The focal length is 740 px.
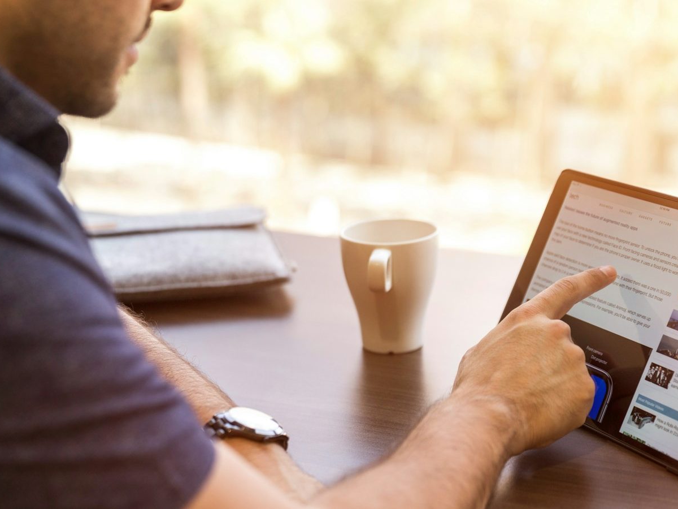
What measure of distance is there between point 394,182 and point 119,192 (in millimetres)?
1801

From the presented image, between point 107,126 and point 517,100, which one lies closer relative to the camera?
point 517,100

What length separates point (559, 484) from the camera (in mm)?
655

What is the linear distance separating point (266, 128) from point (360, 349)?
385 centimetres

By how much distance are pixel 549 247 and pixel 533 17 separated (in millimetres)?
3393

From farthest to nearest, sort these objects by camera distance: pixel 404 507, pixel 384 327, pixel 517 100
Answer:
pixel 517 100, pixel 384 327, pixel 404 507

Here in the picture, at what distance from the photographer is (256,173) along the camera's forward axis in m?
4.70

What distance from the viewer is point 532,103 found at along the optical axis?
161 inches

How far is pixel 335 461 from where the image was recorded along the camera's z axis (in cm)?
70

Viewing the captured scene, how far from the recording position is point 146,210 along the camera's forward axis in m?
4.74

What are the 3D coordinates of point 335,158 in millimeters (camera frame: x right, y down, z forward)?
(-19, -597, 4610)

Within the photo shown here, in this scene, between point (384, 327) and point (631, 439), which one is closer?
point (631, 439)

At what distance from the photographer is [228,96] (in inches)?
180

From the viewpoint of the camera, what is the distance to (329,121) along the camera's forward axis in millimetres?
4556

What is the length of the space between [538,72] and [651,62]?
23.4 inches

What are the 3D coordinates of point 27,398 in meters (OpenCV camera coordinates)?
(-0.18, 0.08, 0.42)

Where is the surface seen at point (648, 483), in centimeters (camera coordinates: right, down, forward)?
(27, 20, 65)

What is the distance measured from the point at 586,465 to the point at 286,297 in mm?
536

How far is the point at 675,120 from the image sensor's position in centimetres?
375

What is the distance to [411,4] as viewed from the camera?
400 centimetres

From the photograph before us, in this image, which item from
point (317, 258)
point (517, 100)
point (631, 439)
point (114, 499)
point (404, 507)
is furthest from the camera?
point (517, 100)

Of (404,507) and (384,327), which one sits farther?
(384,327)

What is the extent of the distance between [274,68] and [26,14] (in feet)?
12.0
